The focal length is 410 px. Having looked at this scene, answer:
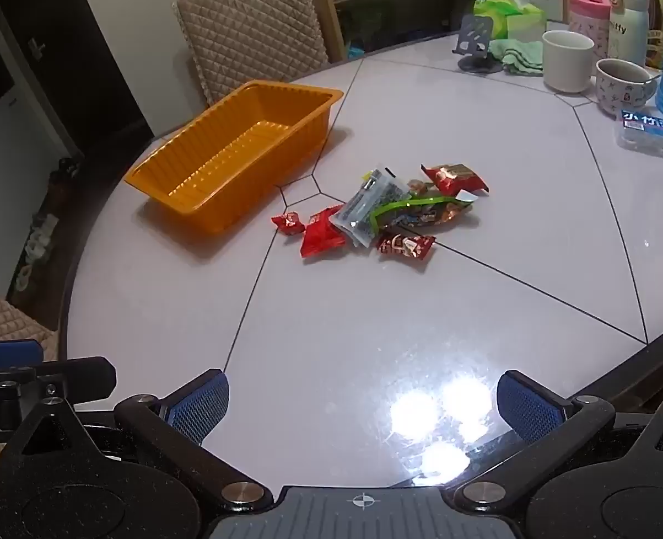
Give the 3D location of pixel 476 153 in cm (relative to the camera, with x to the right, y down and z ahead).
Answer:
(18.2, -14.7, 48.2)

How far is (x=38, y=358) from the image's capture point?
0.703ft

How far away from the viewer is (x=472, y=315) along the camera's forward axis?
34.4cm

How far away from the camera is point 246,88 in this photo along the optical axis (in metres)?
0.63

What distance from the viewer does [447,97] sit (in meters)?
0.59

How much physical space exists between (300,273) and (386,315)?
0.349ft

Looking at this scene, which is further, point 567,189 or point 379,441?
point 567,189

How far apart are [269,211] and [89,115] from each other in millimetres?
3062

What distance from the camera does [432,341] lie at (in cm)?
33.9

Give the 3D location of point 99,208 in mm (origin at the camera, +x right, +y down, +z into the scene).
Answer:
(-420, -109, 652)

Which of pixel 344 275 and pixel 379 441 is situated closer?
pixel 379 441

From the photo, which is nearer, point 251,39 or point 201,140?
point 201,140

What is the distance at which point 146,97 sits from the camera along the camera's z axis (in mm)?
1433

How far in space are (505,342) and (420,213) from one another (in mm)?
155

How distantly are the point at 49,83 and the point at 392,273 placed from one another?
3340mm

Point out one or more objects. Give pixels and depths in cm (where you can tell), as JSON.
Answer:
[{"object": "orange tray", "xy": [232, 164]}, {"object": "table", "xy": [474, 311], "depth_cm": 34.6}, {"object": "tissue pack", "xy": [506, 14], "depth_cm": 61.7}]

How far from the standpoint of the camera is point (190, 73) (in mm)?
1418

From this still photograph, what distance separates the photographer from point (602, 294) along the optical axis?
0.32 meters
